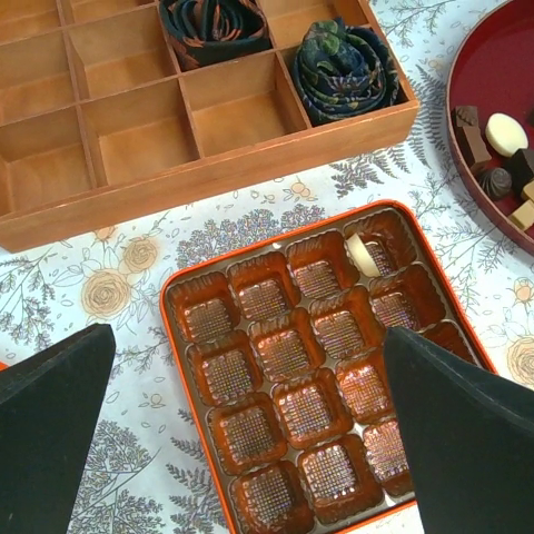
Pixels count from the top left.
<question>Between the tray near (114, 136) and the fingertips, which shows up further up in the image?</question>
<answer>the tray near (114, 136)</answer>
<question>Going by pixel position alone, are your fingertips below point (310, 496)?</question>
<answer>no</answer>
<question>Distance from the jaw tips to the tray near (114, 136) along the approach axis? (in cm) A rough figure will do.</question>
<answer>28 cm</answer>
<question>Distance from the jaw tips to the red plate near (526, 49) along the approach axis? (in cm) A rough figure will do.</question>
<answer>36 cm</answer>
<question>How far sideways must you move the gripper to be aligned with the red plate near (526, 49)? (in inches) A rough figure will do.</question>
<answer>right: 10 in</answer>
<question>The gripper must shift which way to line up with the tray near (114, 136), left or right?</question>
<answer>left</answer>
